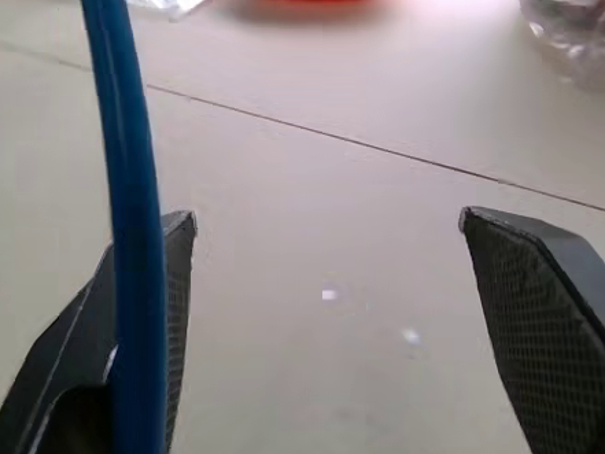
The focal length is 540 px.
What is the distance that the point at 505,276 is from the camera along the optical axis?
0.087m

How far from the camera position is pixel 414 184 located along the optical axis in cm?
25.8

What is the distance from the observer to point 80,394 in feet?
0.198

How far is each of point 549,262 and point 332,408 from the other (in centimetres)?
10.8

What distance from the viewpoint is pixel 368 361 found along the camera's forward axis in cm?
18.0

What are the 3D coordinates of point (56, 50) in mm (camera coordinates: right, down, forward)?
(-179, -129, 380)

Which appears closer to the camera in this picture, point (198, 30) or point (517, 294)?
point (517, 294)

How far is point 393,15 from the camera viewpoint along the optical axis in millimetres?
400

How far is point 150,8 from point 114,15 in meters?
0.409

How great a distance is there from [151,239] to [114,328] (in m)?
0.017

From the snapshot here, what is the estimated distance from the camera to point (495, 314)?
90 millimetres

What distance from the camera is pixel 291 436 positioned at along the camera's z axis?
0.525 ft

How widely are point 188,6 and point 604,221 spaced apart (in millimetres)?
336

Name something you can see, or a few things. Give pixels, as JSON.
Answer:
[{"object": "cable", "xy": [121, 220]}]

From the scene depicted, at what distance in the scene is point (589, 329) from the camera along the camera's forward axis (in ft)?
0.215

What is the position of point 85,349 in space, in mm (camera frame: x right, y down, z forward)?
(-26, 15, 65)

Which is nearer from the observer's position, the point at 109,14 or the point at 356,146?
the point at 109,14

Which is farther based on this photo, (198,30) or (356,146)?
(198,30)
